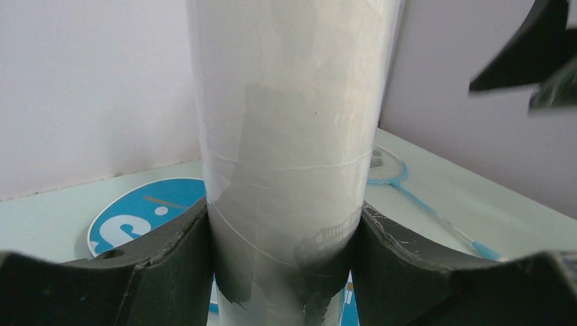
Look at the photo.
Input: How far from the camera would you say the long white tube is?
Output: approximately 7 centimeters
